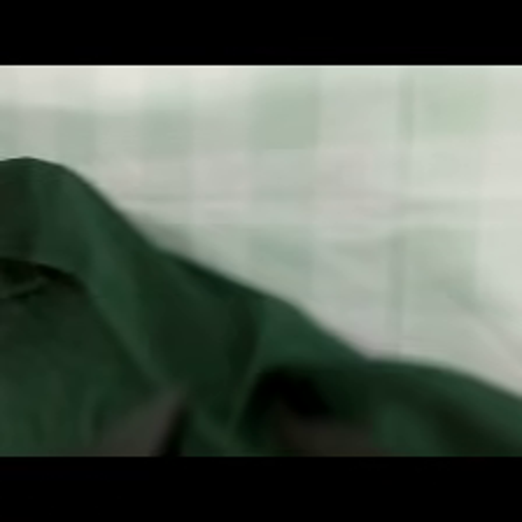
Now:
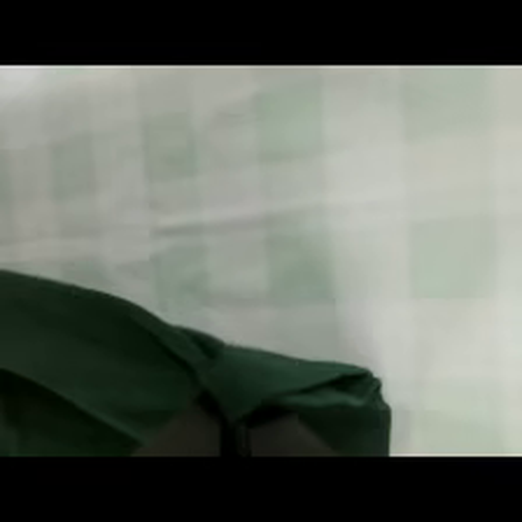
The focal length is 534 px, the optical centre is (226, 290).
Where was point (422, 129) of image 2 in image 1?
out of view
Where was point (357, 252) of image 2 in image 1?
out of view
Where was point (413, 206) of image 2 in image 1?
out of view
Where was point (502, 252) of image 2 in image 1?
out of view
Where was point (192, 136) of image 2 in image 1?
out of view
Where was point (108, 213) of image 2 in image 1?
[327, 173]
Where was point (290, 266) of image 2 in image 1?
out of view
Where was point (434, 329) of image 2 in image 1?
out of view
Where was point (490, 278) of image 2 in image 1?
out of view
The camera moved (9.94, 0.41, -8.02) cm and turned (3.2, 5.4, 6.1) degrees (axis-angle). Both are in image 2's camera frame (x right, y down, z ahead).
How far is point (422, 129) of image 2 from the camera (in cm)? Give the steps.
Match in image 1: out of view, so can't triangulate
Estimated depth ~ 26.7 cm
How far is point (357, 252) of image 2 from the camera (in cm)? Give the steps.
Match in image 1: out of view, so can't triangulate
Estimated depth ~ 28.9 cm
